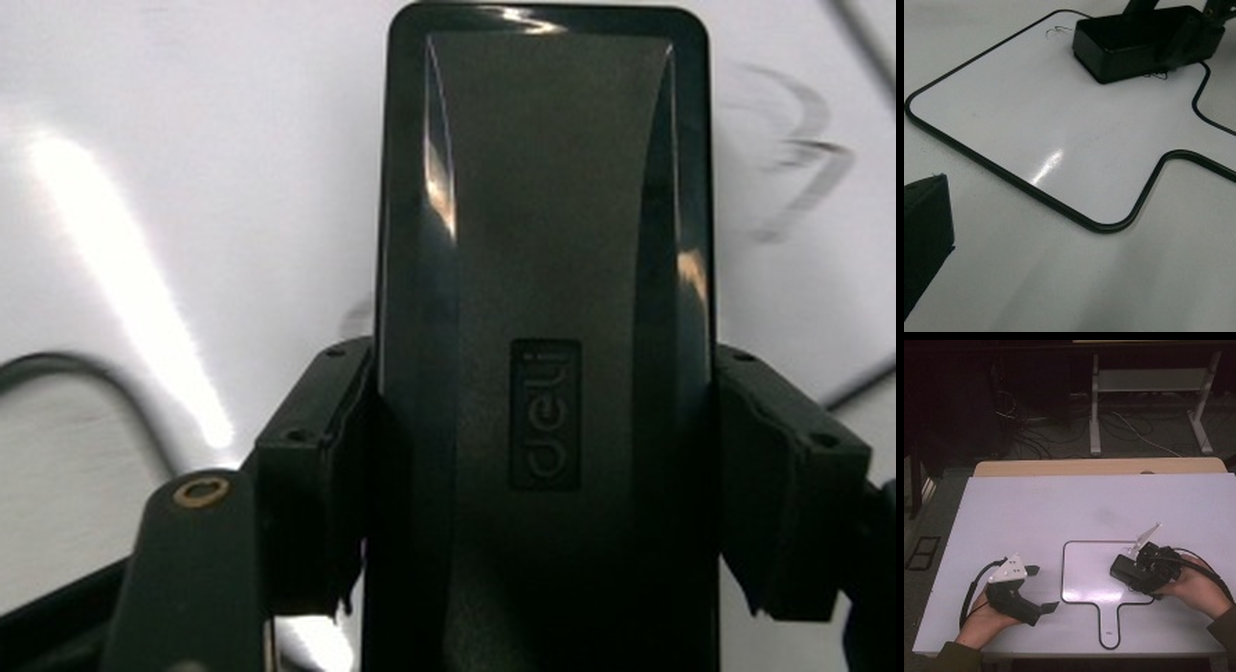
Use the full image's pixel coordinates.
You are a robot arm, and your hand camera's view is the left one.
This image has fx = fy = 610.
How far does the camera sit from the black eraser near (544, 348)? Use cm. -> Around 7.6 cm.
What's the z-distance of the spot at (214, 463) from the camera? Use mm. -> Somewhere near 115 mm.
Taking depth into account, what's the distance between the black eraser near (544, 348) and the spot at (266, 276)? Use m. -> My estimate is 0.065 m.
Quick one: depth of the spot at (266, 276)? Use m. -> Maybe 0.119 m.
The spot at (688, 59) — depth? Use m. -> About 0.080 m.
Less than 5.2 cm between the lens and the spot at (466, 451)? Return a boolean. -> False
